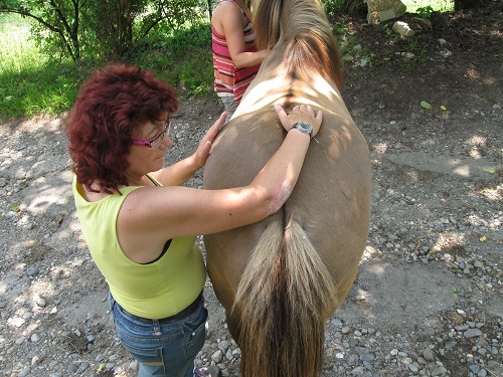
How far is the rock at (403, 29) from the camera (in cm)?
518.9
